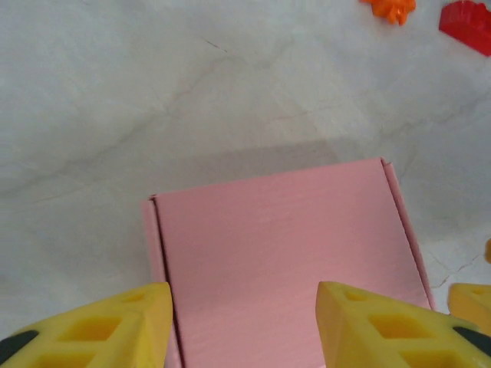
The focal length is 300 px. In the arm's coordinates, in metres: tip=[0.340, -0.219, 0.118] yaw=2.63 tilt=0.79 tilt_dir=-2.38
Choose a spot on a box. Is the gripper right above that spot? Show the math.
Box: pixel (242, 249)
Spot straight below the gripper: (209, 290)
Gap right in the image ≈ 0.017 m
Gap up in the image ≈ 0.020 m
Image right, in the arm's axes = (cos(yaw), sin(yaw)) = (cos(2.63), sin(2.63)) = (-0.872, 0.490)
Image up, in the arm's axes = (-sin(yaw), cos(yaw)) = (-0.490, -0.872)
Move = gap right · image right + gap up · image up = 0.017 · (-0.872, 0.490) + 0.020 · (-0.490, -0.872) = (-0.025, -0.009) m
New position = tip + move = (0.340, -0.219) + (-0.025, -0.009) = (0.315, -0.228) m
Length of the move = √((-0.025)² + (-0.009)²) = 0.027 m
Lined up (within 0.02 m)? 0.027 ≥ 0.02, so no
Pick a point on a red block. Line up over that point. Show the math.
Red block: pixel (464, 19)
Spot straight below the gripper: (209, 290)
Gap right in the image ≈ 0.246 m
Gap up in the image ≈ 0.244 m
Image right, in the arm's axes = (cos(yaw), sin(yaw)) = (cos(2.63), sin(2.63)) = (-0.872, 0.490)
Image up, in the arm's axes = (-sin(yaw), cos(yaw)) = (-0.490, -0.872)
Move = gap right · image right + gap up · image up = 0.246 · (-0.872, 0.490) + 0.244 · (-0.490, -0.872) = (-0.334, -0.092) m
New position = tip + move = (0.340, -0.219) + (-0.334, -0.092) = (0.006, -0.311) m
Length of the move = √((-0.334)² + (-0.092)²) = 0.346 m
Lined up before the move (within 0.02 m)? 0.346 ≥ 0.02, so no
